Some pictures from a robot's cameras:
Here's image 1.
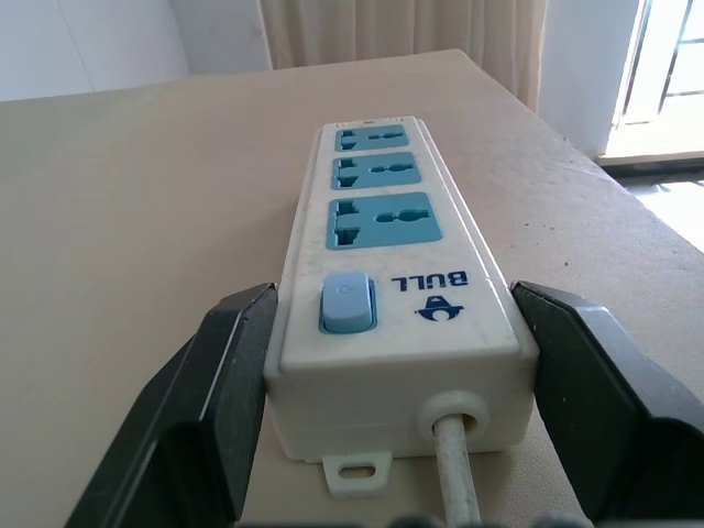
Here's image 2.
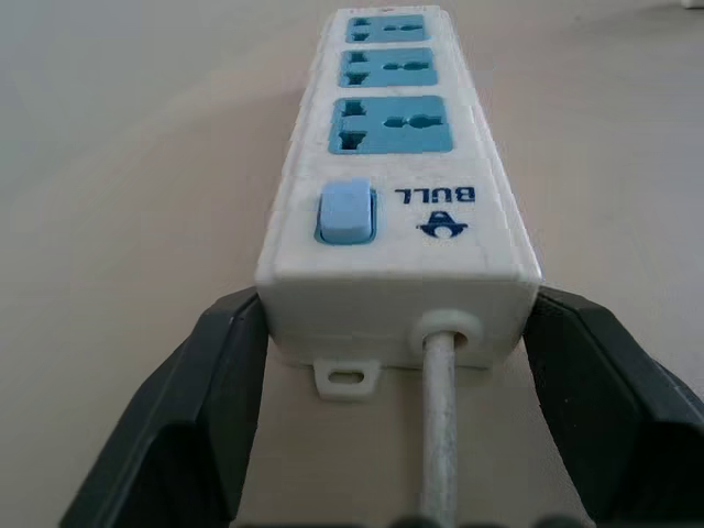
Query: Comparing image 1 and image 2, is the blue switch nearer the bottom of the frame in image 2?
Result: no
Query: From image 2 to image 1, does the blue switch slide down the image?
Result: yes
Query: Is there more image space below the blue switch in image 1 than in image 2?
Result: no
